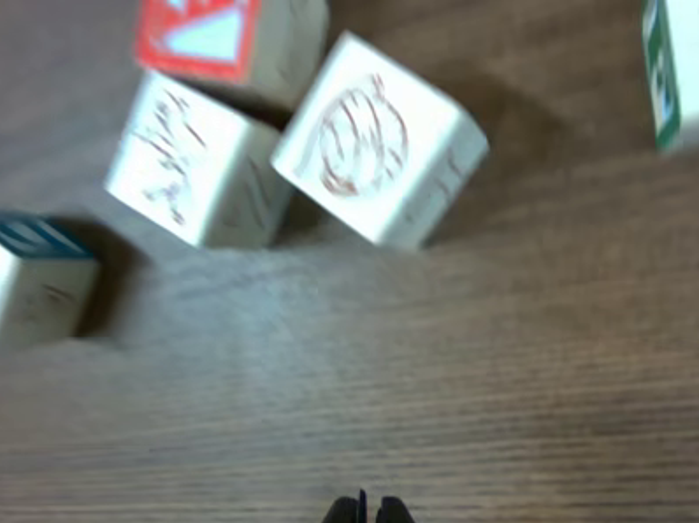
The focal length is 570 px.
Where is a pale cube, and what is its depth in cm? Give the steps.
Position in the image: (383, 143)
Opposite edges: (333, 212), (424, 81)
Size in pixels = sqrt((424 - 333)^2 + (212 - 81)^2) = 160 px
Real size: about 3.0 cm
Depth = focal length * real size / size in pixels = 570 * 3.0 / 160 = 10.7 cm
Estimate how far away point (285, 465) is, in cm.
15.7
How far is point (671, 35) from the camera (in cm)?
9.1
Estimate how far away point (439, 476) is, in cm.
14.2
